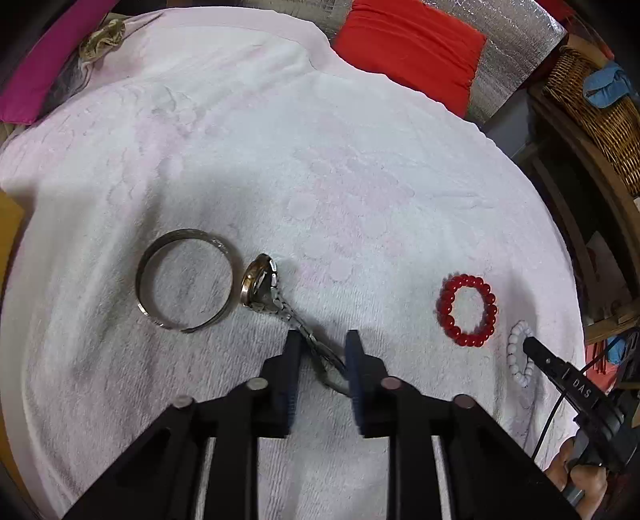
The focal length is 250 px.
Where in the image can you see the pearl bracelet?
(518,356)

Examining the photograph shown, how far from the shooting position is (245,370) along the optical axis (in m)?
0.112

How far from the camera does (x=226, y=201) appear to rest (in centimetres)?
14.3

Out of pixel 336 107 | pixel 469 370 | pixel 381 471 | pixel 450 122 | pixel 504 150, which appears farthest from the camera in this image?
pixel 504 150

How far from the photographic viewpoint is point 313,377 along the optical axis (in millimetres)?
118

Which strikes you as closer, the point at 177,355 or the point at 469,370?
the point at 177,355

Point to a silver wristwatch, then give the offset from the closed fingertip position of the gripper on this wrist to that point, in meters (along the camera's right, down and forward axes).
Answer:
(264,292), offset (-0.028, -0.026, -0.008)

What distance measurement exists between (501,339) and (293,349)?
17.8cm

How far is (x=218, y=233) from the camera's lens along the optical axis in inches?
5.32

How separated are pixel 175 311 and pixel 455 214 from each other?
235 mm

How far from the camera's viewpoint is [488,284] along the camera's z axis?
0.589ft

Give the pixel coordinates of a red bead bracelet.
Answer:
(468, 310)

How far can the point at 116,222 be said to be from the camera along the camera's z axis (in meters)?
0.116

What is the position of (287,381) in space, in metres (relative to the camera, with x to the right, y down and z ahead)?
(-0.011, 0.037, 0.078)

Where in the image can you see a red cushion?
(408, 48)

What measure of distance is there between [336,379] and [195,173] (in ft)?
0.520

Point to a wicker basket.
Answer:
(601, 128)

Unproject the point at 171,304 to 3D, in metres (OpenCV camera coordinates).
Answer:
(-0.079, 0.016, 0.114)

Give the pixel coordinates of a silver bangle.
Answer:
(184, 284)

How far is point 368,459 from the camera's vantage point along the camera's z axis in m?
0.106

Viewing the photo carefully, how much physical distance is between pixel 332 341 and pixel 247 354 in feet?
0.146

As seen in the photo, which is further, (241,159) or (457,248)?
(457,248)

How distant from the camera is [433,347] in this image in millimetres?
141
